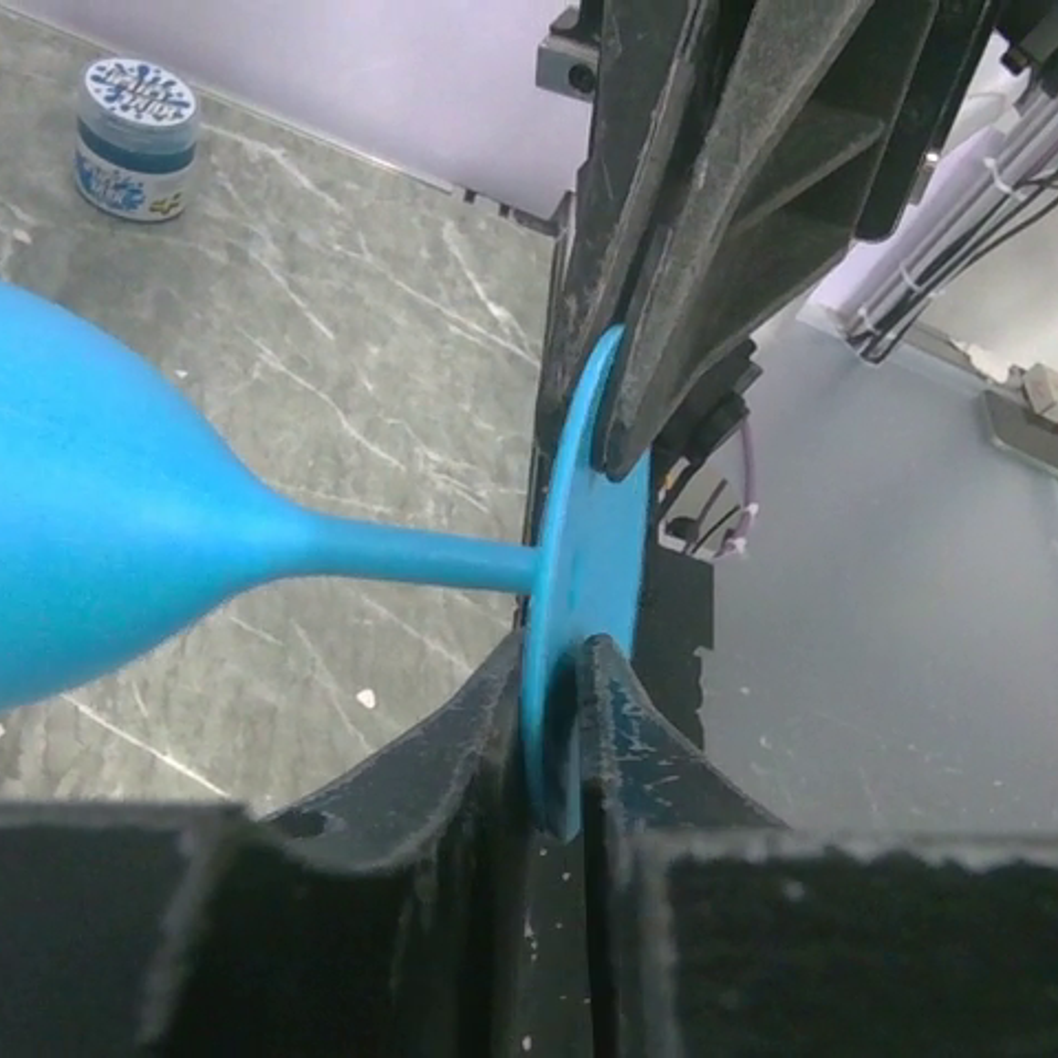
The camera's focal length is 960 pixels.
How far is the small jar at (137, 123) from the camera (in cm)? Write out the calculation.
Actual size ~ 9.0 cm
Edge pixels: (133, 219), (140, 60)
Size in the image = sqrt((140 - 133)**2 + (219 - 60)**2) = 159 px
Depth = focal length * actual size / size in the image = 960 * 9.0 / 159 = 54.3 cm
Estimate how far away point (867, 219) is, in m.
0.179
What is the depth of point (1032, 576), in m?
0.799
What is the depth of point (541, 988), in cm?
43.9
